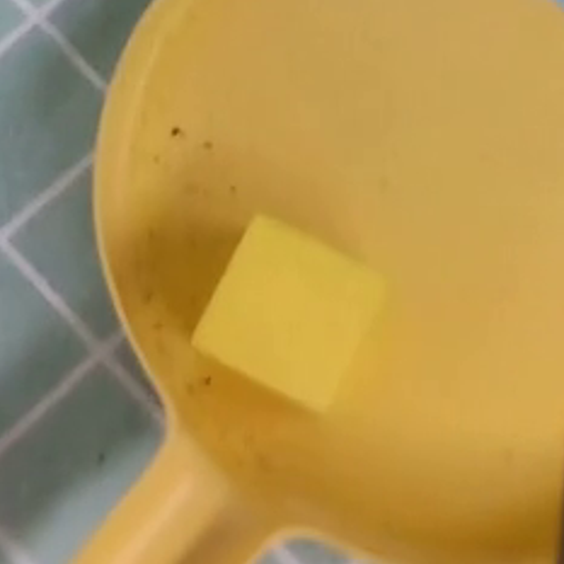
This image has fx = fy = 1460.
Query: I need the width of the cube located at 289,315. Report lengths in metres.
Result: 0.038 metres
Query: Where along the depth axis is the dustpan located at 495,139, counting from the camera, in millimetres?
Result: 393 millimetres
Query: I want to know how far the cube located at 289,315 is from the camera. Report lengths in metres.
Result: 0.364 metres
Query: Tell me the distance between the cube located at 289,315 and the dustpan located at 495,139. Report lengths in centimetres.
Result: 7.8 centimetres
